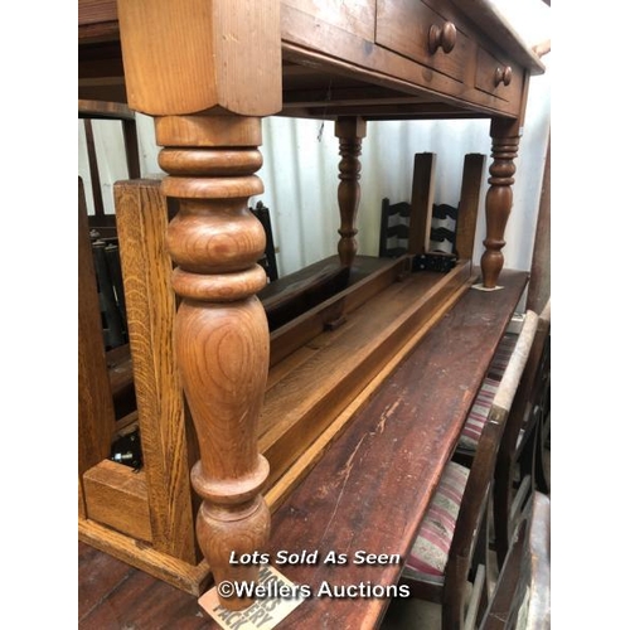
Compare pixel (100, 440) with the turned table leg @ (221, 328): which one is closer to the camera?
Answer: turned table leg @ (221, 328)
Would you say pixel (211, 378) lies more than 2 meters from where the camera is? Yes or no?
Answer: No
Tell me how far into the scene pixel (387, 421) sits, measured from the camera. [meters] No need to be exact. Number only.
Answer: 1.32
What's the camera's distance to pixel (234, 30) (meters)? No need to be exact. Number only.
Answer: 0.89
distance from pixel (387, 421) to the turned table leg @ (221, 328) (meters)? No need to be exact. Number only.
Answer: 0.48
